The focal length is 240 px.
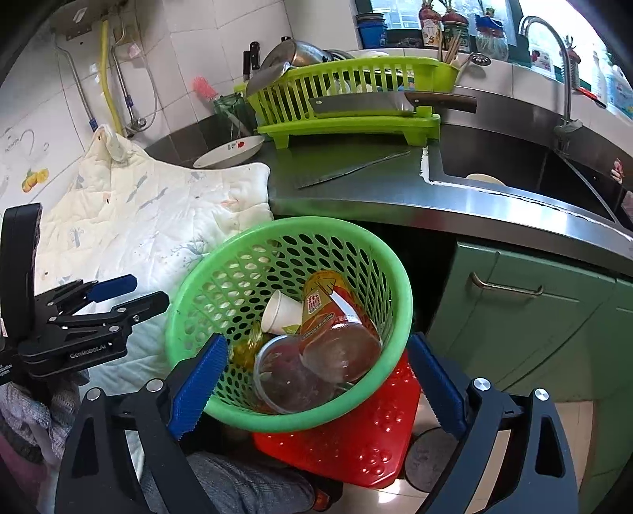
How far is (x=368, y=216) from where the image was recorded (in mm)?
294

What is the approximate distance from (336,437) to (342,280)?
0.268 m

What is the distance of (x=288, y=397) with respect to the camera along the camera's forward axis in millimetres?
225

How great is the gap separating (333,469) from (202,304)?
0.329 meters

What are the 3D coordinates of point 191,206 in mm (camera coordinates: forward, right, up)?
(345, -199, 100)

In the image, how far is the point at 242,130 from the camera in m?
0.645

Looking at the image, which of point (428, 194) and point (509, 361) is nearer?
point (428, 194)

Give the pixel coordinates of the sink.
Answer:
[514,165]

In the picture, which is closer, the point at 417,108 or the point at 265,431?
the point at 265,431

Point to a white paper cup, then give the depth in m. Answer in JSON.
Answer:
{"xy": [281, 314], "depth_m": 0.340}

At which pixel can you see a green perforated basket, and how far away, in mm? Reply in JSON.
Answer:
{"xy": [190, 301], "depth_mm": 276}

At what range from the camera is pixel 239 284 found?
0.351 meters

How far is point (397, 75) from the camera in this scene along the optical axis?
0.985 ft

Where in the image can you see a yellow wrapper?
(247, 350)

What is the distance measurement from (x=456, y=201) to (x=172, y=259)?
359 mm

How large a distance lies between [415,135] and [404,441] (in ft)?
1.759

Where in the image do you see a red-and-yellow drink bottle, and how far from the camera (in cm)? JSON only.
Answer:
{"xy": [332, 312], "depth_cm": 20.4}

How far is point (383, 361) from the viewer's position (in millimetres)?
173

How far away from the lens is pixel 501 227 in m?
0.223

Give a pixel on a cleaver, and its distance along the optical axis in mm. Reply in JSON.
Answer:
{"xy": [388, 103], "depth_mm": 331}

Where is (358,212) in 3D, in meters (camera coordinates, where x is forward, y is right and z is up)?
(0.296, 0.053, 0.071)

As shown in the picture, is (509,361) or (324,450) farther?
(509,361)

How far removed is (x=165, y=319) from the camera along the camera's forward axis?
0.250m
